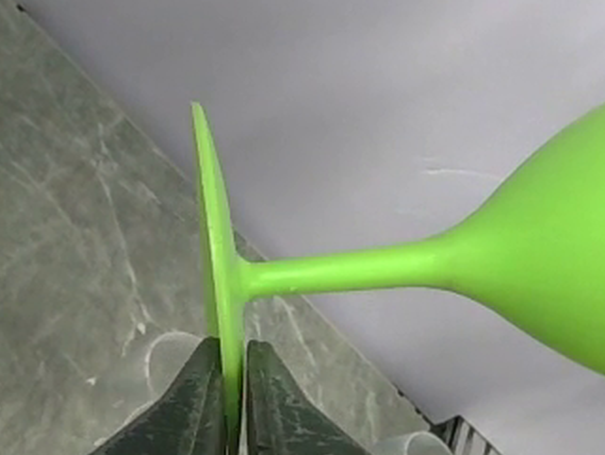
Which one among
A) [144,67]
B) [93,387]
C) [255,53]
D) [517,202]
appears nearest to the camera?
[517,202]

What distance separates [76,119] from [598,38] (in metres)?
0.48

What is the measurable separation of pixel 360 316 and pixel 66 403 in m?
0.40

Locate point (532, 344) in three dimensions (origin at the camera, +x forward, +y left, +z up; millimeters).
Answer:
(803, -244, -126)

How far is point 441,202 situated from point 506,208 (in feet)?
2.01

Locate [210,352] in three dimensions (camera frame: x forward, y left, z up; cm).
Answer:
(13.2, 1.7, -2.3)

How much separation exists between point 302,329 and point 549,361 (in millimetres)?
267

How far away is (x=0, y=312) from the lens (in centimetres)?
55.4

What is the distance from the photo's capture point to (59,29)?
81.1 centimetres

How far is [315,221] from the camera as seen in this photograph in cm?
82.2

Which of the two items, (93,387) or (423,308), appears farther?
(423,308)

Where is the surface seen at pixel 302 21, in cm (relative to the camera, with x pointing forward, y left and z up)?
(72.4, 0.1, 19.8)

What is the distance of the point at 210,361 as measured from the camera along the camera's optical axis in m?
0.13

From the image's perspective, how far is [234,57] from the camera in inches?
30.07

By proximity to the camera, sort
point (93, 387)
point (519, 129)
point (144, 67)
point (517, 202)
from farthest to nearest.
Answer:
point (144, 67) → point (519, 129) → point (93, 387) → point (517, 202)

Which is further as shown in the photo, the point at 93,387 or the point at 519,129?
the point at 519,129

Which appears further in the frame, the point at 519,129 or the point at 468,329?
the point at 468,329

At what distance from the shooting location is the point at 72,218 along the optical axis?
65.5 cm

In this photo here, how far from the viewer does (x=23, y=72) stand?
71.6cm

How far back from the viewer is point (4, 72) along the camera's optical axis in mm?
698

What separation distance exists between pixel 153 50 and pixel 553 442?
62.7cm

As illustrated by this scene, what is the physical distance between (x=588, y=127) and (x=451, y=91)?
1.839 ft

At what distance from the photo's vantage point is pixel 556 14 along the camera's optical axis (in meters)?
0.65
